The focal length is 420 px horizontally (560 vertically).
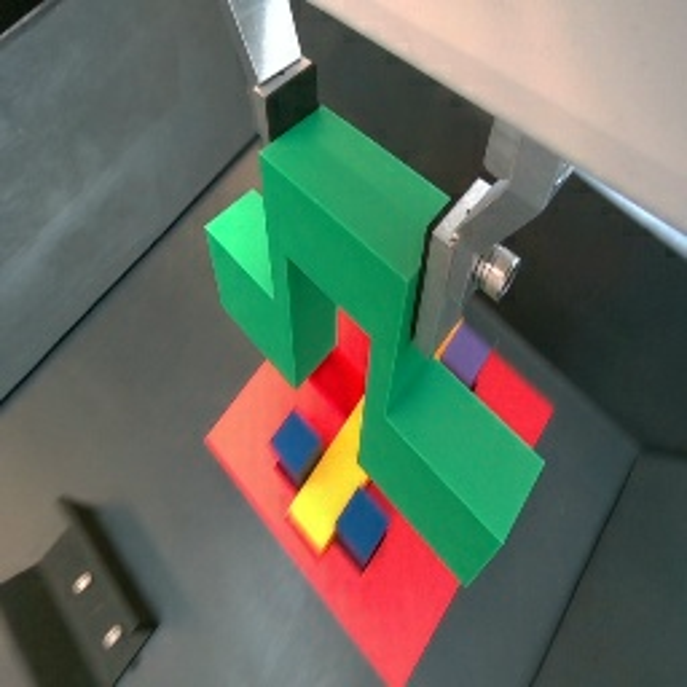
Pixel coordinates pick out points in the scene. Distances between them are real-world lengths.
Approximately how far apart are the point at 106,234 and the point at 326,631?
0.411 meters

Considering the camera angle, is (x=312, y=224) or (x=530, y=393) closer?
(x=312, y=224)

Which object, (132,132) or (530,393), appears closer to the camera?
(530,393)

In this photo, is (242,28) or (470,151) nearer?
(242,28)

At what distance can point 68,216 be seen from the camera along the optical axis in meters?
0.473

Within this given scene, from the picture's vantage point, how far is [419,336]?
130 mm

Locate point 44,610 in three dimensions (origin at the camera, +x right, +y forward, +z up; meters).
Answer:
(-0.269, 0.383, -0.185)

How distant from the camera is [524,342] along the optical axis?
0.461m

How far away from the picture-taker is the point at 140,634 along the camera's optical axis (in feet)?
1.250

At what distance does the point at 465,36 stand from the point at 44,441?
0.522m

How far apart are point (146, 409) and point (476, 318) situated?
37.5cm

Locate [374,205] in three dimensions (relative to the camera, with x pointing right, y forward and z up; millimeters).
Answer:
(12, 128, 32)

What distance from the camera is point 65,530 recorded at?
0.412m

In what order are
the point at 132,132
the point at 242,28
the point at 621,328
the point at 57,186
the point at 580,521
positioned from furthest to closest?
the point at 132,132 → the point at 57,186 → the point at 580,521 → the point at 621,328 → the point at 242,28

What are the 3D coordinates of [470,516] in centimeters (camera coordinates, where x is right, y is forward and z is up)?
(4.6, 14.3, -4.5)

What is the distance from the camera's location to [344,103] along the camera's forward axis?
1.604 ft

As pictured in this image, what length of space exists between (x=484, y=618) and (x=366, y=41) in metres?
0.438

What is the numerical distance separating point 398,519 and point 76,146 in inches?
18.19

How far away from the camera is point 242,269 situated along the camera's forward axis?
19.2 centimetres

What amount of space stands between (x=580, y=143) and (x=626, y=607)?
0.396 metres

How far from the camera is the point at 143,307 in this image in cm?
49.7

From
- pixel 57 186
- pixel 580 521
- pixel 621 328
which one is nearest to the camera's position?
pixel 621 328

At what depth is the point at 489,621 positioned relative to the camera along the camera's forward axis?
37.9cm
